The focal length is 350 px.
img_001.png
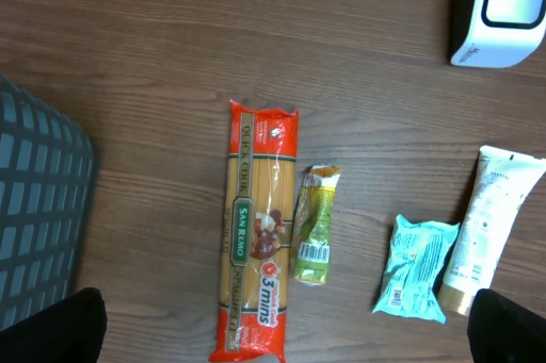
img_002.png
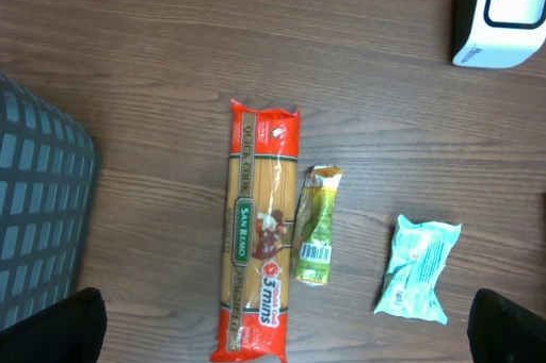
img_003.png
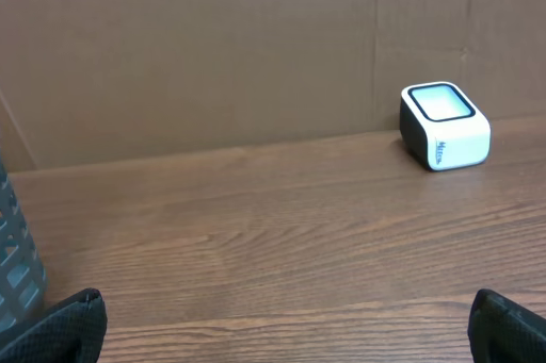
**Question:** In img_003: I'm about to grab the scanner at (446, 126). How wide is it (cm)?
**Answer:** 12.3 cm

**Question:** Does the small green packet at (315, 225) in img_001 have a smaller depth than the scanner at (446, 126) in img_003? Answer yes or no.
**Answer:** Yes

